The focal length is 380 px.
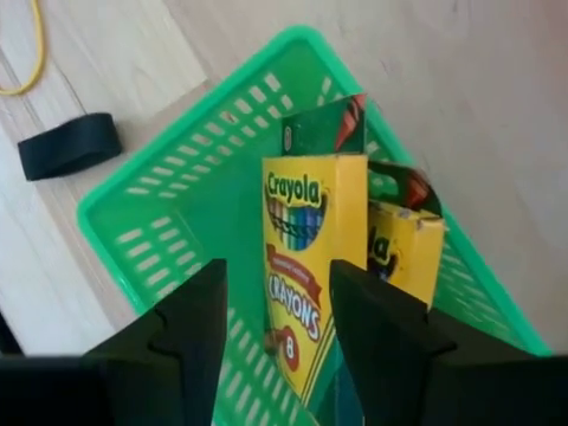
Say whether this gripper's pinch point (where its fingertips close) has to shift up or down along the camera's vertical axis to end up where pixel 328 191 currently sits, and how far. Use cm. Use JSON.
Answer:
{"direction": "up", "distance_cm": 2.5}

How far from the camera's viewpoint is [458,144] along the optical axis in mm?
177

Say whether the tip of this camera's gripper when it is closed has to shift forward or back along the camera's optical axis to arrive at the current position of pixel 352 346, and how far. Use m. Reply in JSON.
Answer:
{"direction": "back", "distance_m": 0.018}

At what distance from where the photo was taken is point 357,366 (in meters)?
0.090

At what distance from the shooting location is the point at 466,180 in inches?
7.03

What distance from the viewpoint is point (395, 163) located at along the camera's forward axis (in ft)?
0.408

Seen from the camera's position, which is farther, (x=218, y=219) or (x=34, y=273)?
(x=34, y=273)

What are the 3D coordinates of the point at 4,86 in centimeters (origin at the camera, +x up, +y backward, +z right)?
(7.2, -20.2, -15.9)

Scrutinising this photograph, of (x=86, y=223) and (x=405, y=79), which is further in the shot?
(x=405, y=79)

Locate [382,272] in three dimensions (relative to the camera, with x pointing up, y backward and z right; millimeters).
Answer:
(-19, -128, 31)

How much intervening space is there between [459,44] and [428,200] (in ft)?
0.302

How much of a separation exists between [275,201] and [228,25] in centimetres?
9.0

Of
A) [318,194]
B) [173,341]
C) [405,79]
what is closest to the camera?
[173,341]

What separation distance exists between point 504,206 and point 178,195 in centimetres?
14.8

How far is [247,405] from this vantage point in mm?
160

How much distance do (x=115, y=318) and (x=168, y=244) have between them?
70 millimetres

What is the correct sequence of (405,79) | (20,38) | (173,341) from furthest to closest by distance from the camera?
1. (20,38)
2. (405,79)
3. (173,341)

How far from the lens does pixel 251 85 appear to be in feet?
0.439

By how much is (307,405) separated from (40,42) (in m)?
0.223

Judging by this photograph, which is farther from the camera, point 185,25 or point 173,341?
point 185,25

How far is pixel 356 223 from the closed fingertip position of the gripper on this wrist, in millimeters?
29

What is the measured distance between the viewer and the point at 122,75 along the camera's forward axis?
0.631 feet

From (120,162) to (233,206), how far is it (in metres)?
0.067

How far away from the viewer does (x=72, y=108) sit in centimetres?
19.8

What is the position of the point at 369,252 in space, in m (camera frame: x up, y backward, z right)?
(-0.013, -0.134, 0.029)

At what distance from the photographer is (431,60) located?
0.174 meters

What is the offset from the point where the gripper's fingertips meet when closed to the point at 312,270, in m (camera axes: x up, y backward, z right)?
(-0.002, -0.026, 0.010)
